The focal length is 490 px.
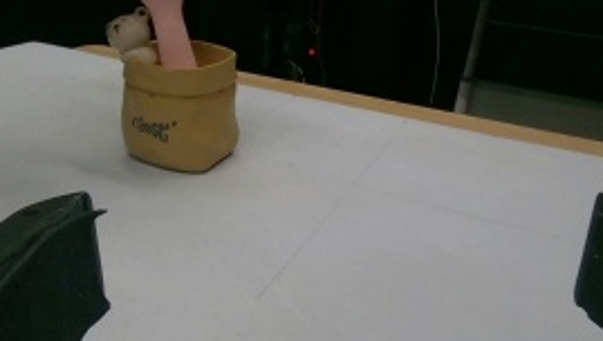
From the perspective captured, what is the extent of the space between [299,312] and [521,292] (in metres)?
0.115

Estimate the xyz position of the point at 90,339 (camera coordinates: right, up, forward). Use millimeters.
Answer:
(-91, -73, 206)

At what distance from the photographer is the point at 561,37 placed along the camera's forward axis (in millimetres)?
1500

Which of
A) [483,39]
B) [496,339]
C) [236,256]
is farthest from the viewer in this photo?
[483,39]

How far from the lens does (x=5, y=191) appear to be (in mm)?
311

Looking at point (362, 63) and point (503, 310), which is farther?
point (362, 63)

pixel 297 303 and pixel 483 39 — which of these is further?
pixel 483 39

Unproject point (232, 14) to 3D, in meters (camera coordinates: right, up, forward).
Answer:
(-0.229, 0.512, 1.632)

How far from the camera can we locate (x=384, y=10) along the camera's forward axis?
174.5 cm

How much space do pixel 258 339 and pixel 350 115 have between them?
28.8 centimetres

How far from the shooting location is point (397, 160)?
38.0cm

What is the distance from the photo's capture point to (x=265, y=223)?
0.963ft

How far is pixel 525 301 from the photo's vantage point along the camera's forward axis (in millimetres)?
241

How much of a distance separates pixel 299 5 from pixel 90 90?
1640 mm

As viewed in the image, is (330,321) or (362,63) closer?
(330,321)

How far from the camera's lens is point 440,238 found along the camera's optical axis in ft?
0.942

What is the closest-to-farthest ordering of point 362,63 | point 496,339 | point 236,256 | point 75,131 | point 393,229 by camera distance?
point 496,339
point 236,256
point 393,229
point 75,131
point 362,63

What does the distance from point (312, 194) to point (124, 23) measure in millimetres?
164

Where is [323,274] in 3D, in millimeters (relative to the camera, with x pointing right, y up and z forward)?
(12, -55, 253)

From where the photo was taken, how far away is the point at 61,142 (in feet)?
1.247

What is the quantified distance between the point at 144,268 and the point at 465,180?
229mm

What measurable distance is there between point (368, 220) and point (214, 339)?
128mm

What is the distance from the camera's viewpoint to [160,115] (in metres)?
0.324
